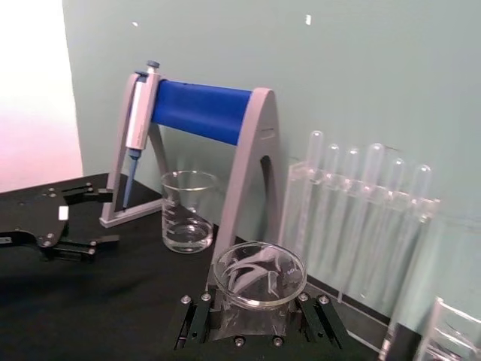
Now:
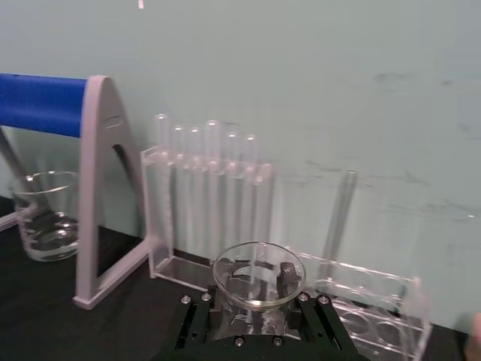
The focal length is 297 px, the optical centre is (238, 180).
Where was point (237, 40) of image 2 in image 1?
[417, 58]
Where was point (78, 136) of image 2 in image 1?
[235, 143]
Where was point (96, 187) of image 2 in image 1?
[242, 194]
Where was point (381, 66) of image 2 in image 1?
out of view
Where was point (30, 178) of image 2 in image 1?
[175, 174]
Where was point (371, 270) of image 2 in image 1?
out of view
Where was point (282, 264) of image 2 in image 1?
moved
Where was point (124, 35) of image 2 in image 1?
[285, 51]
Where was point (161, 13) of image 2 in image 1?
[329, 29]
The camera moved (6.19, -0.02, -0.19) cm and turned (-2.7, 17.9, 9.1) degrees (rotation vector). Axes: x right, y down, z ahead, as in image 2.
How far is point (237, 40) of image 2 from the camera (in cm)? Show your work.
Match in image 1: (417, 58)
Lens distortion: small
Without the rotation = (417, 58) rotated by (2.7, -17.9, -9.1) degrees = (291, 39)
Disparity in x = 291 - 237 = 54 px
Pixels from centre = 291 - 238 = 53 px
Depth = (focal length * move right - pixels from centre * move ahead) / disparity = (297 * 6.19 - 53 * (-0.19)) / 54 = (1838.43 - (-10.07)) / 54 = 1848.5 / 54 = 34.2 cm
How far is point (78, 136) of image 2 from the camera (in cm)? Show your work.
Match in image 1: (235, 143)
Lens distortion: small
Without the rotation = (235, 143) rotated by (2.7, -17.9, -9.1) degrees = (131, 135)
Disparity in x = 131 - 78 = 53 px
Pixels from centre = 131 - 238 = -107 px
Depth = (focal length * move right - pixels from centre * move ahead) / disparity = (297 * 6.19 - (-107) * (-0.19)) / 53 = (1838.43 - 20.33) / 53 = 1818.1 / 53 = 34.3 cm
